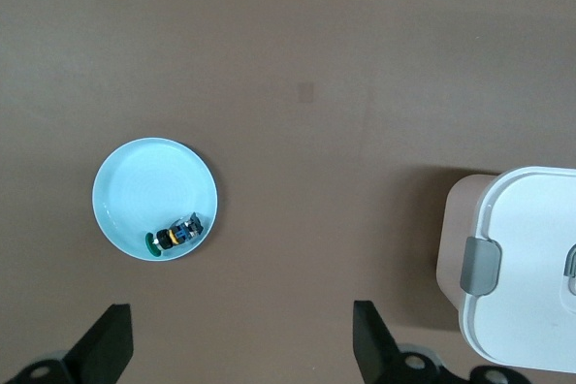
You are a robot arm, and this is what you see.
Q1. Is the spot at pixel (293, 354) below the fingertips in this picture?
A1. yes

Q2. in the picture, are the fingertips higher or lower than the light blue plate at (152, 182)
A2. lower

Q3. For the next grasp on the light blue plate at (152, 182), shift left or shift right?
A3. left

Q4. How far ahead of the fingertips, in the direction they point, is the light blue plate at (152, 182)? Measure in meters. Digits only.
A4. 0.405

